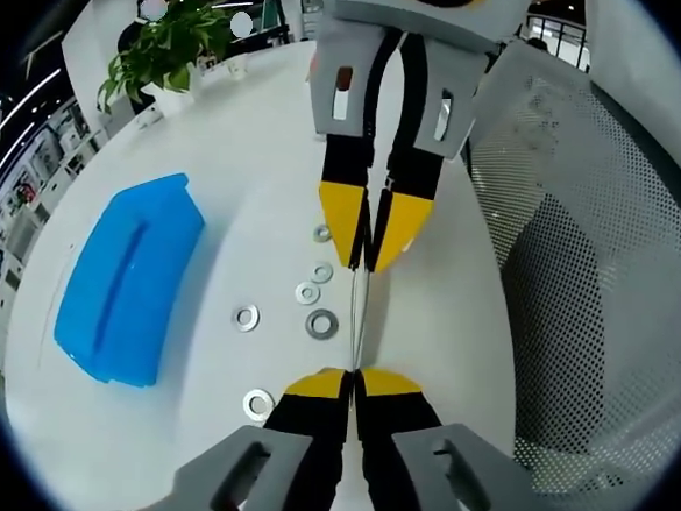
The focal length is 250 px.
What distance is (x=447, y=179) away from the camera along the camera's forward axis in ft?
0.68

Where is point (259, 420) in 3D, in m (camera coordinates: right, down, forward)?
(-0.047, 0.092, 0.110)

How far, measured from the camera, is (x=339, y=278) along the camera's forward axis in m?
0.16

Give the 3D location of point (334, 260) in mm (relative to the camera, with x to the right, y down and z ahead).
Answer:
(-4, 3, 167)

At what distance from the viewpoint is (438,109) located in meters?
0.09

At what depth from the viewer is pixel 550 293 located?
0.425 ft

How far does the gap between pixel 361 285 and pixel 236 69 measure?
76.3cm

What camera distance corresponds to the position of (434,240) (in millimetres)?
169

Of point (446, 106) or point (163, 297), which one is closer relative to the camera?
point (446, 106)

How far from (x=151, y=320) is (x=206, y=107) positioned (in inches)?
20.64

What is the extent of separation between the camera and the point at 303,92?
0.38m

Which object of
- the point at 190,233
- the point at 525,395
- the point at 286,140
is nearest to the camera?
the point at 525,395

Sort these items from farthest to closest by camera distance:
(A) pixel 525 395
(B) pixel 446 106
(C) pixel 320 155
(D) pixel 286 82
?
(D) pixel 286 82 > (C) pixel 320 155 > (A) pixel 525 395 > (B) pixel 446 106

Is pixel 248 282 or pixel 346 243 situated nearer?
pixel 346 243

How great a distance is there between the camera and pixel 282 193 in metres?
0.21

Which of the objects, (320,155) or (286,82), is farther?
(286,82)

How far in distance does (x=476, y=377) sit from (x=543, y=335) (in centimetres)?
6.8

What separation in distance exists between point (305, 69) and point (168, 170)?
47.5 cm

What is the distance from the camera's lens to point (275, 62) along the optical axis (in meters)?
0.67

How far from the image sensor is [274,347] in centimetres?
13.6

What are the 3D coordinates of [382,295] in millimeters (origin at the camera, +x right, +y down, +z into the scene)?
(26, 25, 149)

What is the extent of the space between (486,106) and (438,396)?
0.30 meters

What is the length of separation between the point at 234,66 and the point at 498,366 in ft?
2.80
